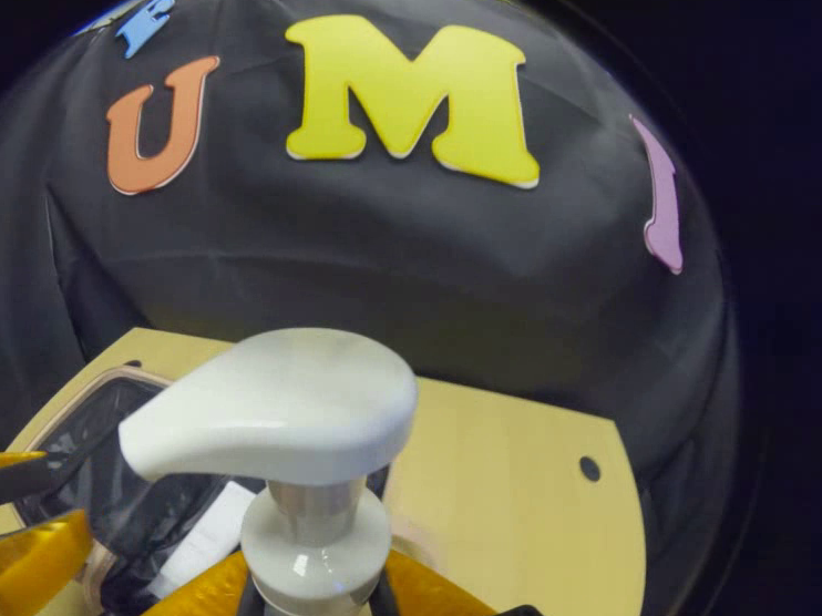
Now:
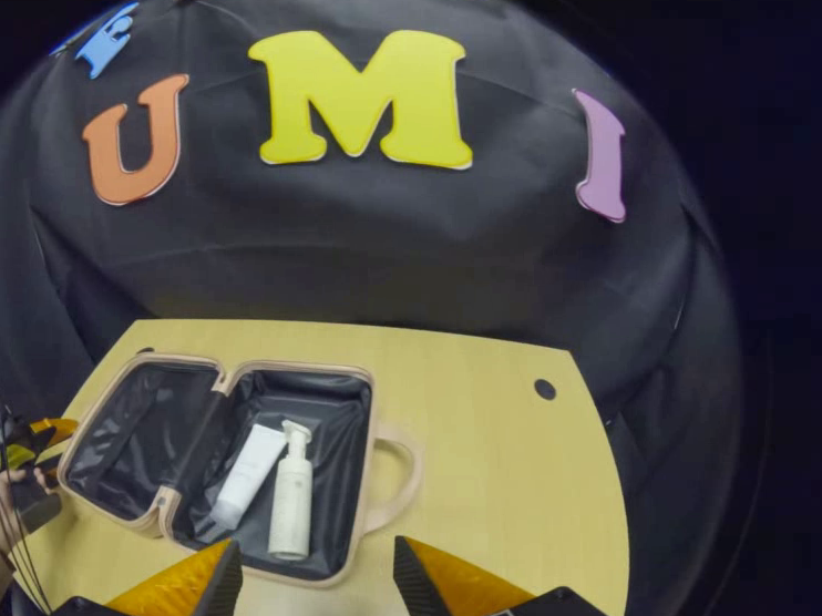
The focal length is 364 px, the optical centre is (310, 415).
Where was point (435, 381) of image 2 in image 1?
[462, 447]
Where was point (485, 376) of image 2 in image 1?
[523, 445]
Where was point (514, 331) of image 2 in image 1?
[558, 393]
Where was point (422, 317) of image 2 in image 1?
[455, 365]
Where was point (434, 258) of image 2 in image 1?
[480, 294]
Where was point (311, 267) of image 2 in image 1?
[331, 290]
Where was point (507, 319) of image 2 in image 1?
[553, 378]
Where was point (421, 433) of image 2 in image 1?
[445, 516]
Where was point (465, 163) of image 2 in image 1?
[531, 180]
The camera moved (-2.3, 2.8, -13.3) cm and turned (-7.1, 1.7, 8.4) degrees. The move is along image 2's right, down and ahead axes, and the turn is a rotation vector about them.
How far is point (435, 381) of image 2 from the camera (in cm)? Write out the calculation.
Same point in image 1: (462, 447)
Lens distortion: too large to triangulate
Estimated depth: about 60.9 cm
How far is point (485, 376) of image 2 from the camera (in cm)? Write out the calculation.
Same point in image 1: (523, 445)
Lens distortion: too large to triangulate
Estimated depth: about 60.8 cm
